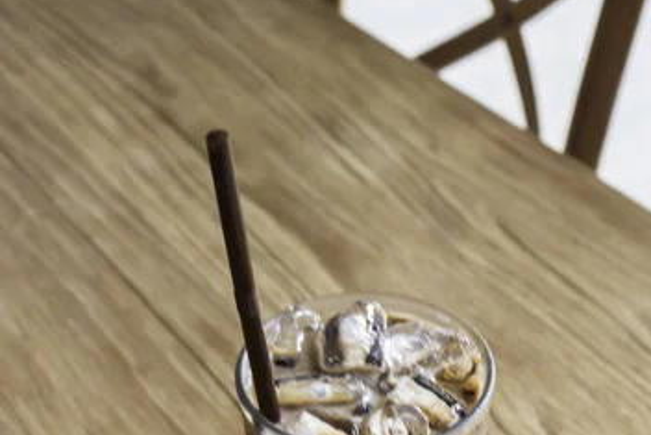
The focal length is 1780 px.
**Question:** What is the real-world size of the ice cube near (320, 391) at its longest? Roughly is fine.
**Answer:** About 3 centimetres

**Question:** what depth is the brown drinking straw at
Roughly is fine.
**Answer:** About 57 centimetres

